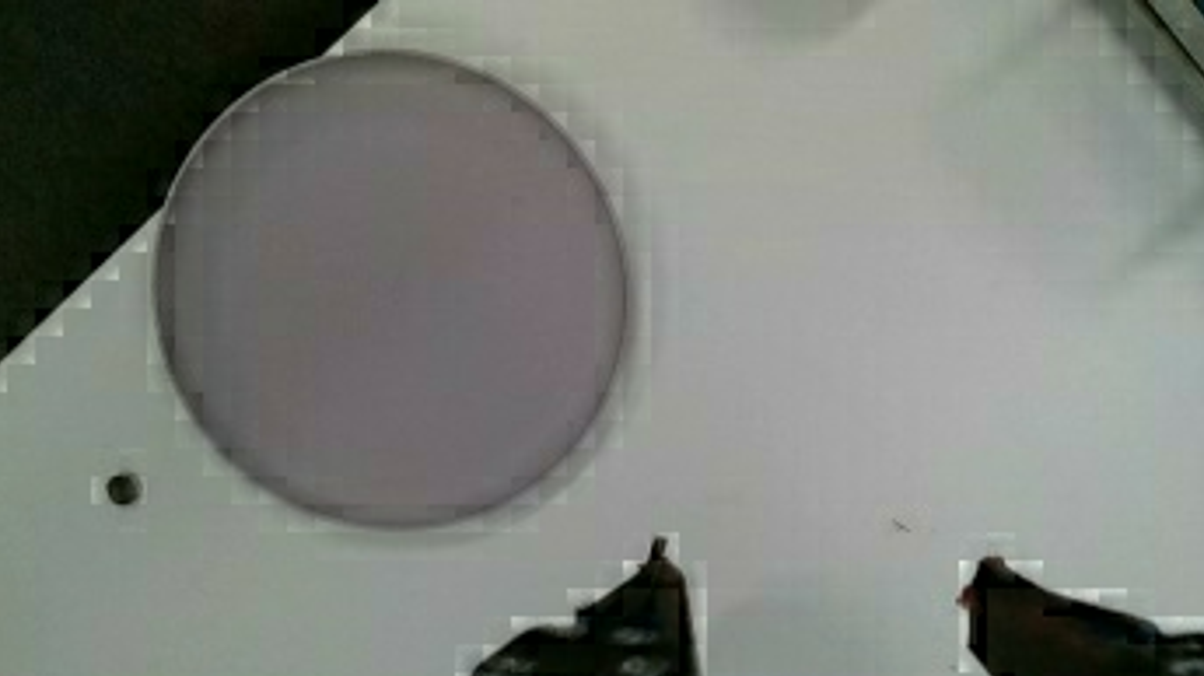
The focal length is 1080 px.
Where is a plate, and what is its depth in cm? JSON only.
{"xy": [393, 292], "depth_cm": 54.1}
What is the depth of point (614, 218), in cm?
56.3
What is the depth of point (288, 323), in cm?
53.6
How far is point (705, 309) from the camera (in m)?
0.571
